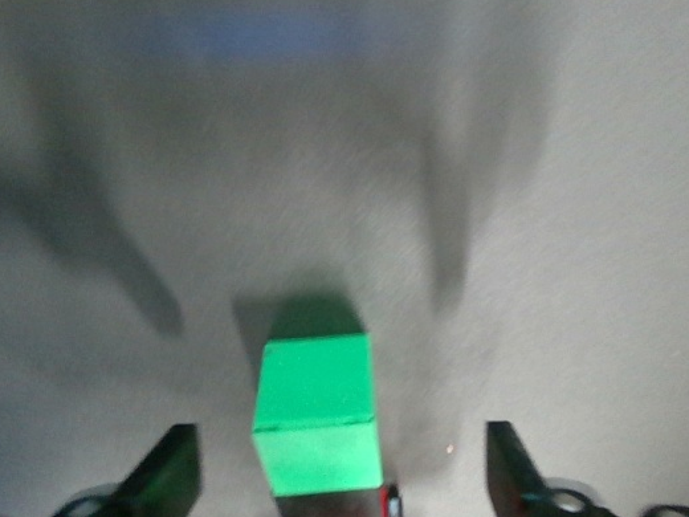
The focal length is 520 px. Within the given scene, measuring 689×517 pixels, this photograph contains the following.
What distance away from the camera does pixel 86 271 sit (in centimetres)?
14.9

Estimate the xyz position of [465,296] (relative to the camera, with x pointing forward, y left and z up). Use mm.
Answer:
(157, -38, -12)

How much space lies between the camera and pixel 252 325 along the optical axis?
0.536 ft

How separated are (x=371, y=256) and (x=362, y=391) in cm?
3.8

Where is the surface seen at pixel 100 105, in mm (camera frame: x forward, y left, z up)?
(119, 55, 34)

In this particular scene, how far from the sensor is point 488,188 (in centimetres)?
13.3

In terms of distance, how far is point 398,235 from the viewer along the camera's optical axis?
0.466 feet

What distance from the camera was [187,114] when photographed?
4.72 inches

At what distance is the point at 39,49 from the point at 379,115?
73 mm

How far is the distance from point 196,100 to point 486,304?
0.101 m

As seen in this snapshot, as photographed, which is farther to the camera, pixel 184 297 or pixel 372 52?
pixel 184 297

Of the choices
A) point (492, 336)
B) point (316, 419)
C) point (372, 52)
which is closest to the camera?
point (372, 52)

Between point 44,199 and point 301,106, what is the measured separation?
0.231 feet

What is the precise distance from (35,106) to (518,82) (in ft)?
0.357

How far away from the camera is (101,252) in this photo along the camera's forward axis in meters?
0.145

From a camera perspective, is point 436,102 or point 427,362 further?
point 427,362

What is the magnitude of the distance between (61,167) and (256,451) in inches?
5.25

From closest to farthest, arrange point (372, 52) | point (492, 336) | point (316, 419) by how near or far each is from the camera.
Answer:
point (372, 52), point (316, 419), point (492, 336)

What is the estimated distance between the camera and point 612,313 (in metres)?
0.163

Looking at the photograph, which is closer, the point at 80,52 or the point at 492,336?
the point at 80,52

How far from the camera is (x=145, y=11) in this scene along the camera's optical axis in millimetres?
106

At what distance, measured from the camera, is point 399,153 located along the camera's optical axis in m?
0.126

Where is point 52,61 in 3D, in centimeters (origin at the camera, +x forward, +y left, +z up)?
(11.2, 6.2, 4.2)
